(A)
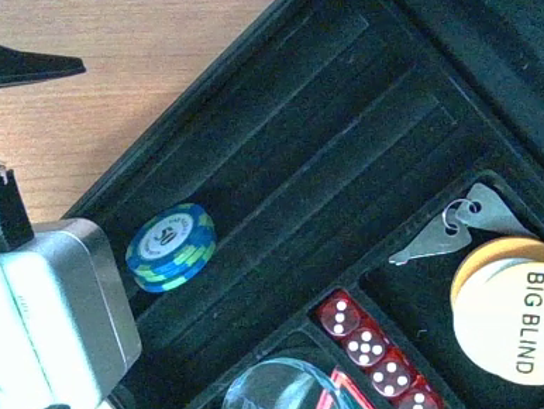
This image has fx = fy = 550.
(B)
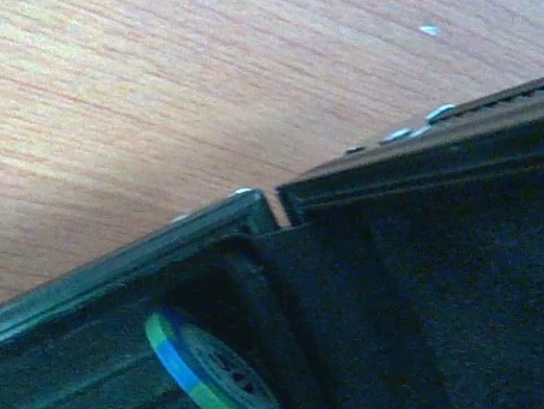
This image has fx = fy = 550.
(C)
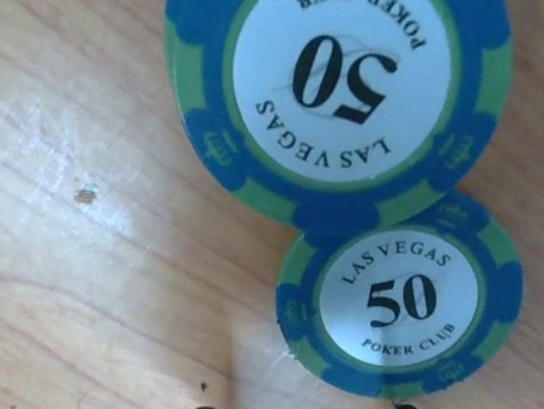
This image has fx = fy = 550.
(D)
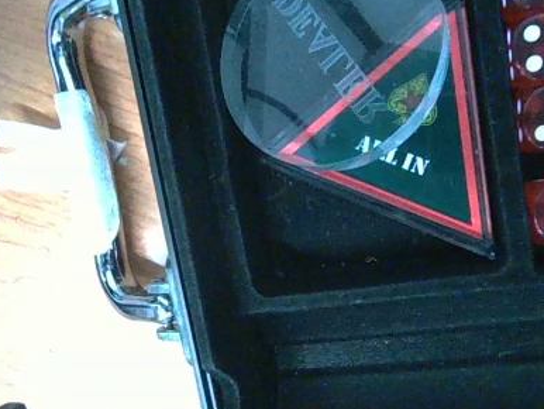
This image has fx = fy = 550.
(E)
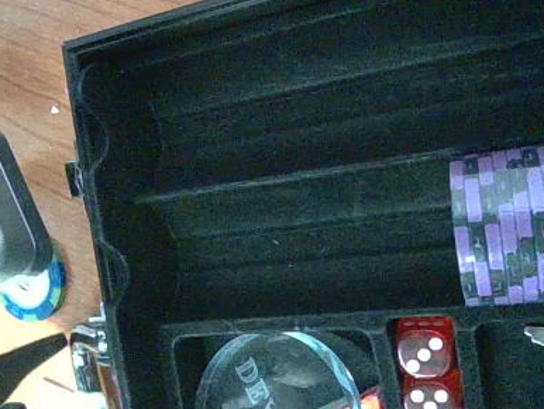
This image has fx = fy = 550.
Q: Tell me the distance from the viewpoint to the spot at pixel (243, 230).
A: 188 mm
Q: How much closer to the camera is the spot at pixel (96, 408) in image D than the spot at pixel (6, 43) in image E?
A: 33 mm
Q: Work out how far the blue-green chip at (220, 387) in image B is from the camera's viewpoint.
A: 104 mm
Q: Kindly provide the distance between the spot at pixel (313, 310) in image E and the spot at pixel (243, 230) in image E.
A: 38 mm
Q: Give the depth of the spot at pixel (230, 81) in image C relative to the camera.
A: 66 mm
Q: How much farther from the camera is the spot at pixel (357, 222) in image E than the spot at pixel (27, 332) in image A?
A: 47 mm
